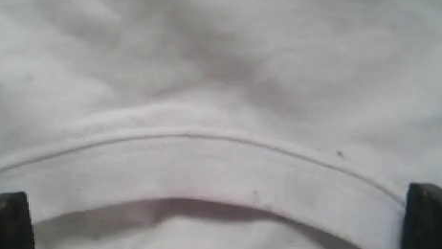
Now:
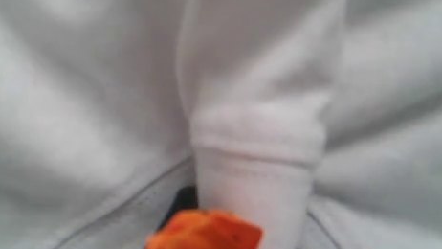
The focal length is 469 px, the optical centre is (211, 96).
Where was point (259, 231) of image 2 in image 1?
moved
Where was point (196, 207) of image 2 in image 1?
on the gripper
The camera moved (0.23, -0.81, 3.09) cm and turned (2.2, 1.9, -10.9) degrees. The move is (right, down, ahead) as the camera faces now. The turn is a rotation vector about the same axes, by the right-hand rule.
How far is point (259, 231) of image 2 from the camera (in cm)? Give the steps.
In image 1: it moved, so can't triangulate
Estimated depth ≈ 9.1 cm
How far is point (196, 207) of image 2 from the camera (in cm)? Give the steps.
In image 1: it moves with the camera, so can't triangulate
Estimated depth ≈ 10.3 cm
